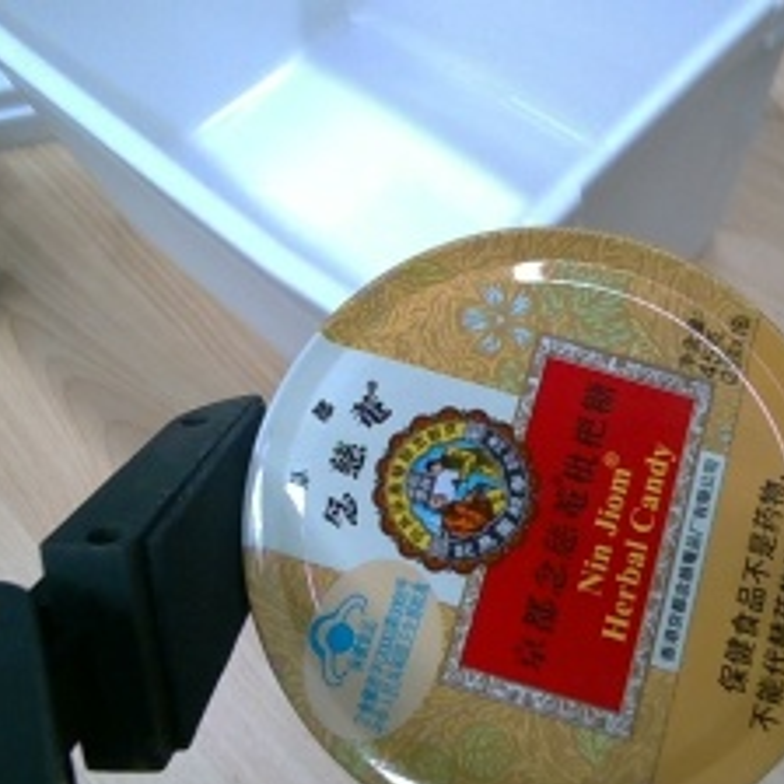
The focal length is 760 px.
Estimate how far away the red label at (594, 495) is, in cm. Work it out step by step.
Physical size ≈ 3.4 cm
Edges: (539, 686), (628, 380)
Size in the image = sqrt((628 - 539)^2 + (686 - 380)^2) = 319 px
Depth = focal length * physical size / size in the image = 760 * 3.4 / 319 = 8.1 cm
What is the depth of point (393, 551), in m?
0.082
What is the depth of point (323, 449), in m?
0.084
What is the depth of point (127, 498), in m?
0.073
